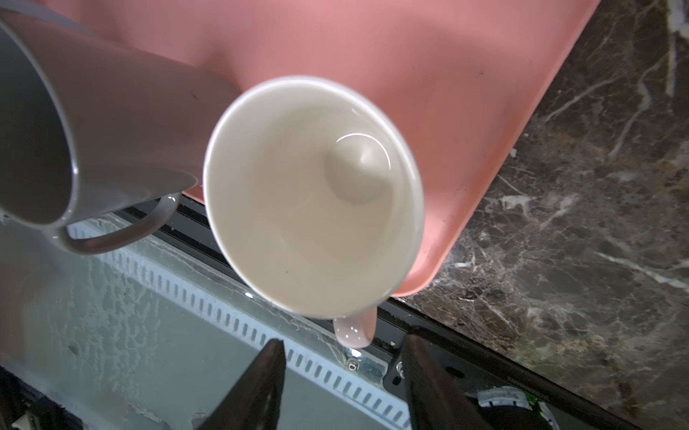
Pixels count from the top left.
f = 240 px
1. how far the pink tray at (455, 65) from gripper fingers
~15.9 centimetres.
